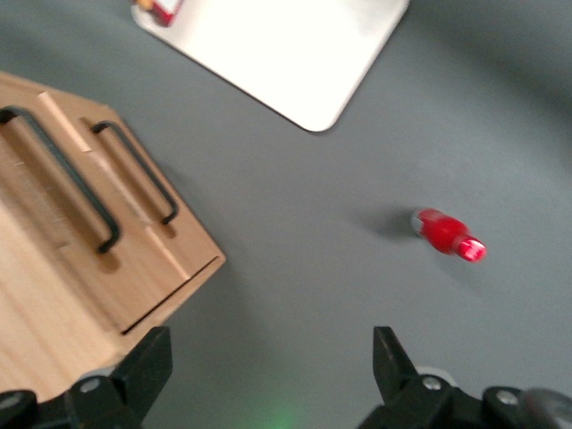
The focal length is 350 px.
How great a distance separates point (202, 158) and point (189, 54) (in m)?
0.172

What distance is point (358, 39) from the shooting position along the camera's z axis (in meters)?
0.549

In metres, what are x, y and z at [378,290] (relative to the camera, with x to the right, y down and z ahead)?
(0.157, 0.136, 0.612)

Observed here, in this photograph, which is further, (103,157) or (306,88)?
(306,88)

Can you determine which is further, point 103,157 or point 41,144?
point 103,157

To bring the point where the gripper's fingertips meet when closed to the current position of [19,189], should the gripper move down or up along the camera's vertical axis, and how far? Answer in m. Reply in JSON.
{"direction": "up", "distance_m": 0.077}

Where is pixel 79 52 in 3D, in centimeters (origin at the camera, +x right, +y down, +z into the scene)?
(-36.4, -28.0, 58.7)

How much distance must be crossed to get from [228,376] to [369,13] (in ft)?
2.255

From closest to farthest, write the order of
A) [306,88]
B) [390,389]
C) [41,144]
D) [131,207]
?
1. [390,389]
2. [41,144]
3. [131,207]
4. [306,88]

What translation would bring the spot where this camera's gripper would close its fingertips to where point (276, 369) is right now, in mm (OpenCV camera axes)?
(-16, 240, 496)

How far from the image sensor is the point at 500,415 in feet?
0.281

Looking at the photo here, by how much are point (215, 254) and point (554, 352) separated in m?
0.621

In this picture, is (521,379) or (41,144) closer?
(41,144)

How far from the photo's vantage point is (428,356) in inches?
24.55

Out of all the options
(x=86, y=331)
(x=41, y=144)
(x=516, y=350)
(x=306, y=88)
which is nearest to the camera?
(x=86, y=331)

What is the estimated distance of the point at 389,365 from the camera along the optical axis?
11.2 cm

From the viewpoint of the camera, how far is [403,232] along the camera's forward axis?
0.593 m

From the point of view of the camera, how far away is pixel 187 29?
56.5 cm

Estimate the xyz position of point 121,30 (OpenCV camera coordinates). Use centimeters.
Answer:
(-28.4, -31.1, 57.6)

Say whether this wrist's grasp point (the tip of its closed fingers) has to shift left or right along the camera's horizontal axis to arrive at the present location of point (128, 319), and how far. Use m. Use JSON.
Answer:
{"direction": "left", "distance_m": 0.142}

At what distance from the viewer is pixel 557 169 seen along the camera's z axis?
55.8 cm

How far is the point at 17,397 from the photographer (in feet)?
0.308

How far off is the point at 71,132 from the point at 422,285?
0.588 metres

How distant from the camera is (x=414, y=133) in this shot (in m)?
0.566

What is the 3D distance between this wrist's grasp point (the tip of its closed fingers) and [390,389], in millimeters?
60

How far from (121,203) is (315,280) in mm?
342

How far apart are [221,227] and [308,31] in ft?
1.179
